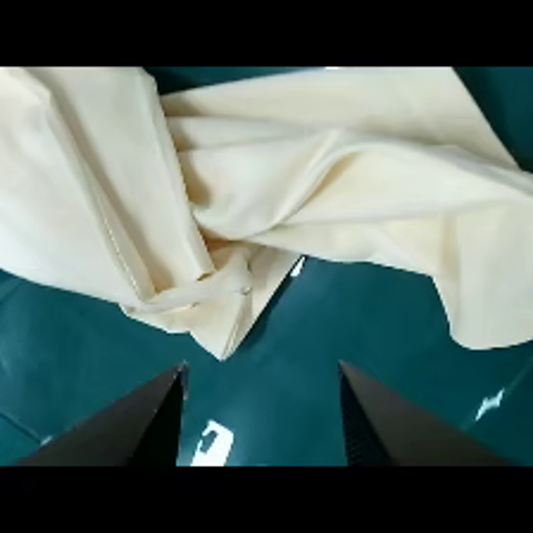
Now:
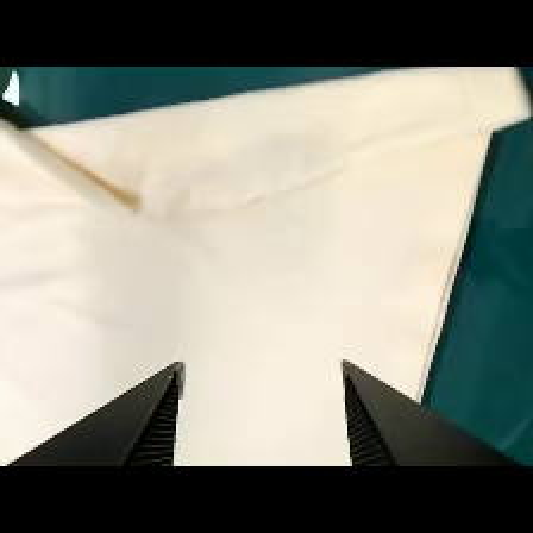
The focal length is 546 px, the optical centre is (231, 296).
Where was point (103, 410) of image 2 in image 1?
on the gripper
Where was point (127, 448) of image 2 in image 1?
on the gripper
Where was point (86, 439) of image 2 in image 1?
on the gripper
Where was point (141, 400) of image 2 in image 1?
on the gripper
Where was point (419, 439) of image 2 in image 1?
on the gripper
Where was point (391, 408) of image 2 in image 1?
on the gripper
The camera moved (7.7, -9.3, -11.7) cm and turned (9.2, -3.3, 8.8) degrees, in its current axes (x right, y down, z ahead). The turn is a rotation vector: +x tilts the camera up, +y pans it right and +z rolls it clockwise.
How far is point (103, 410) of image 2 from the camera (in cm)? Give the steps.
Same point in image 1: it moves with the camera, so can't triangulate
Estimated depth ≈ 12.9 cm
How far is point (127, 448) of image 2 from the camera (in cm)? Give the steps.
Same point in image 1: it moves with the camera, so can't triangulate
Estimated depth ≈ 11.7 cm
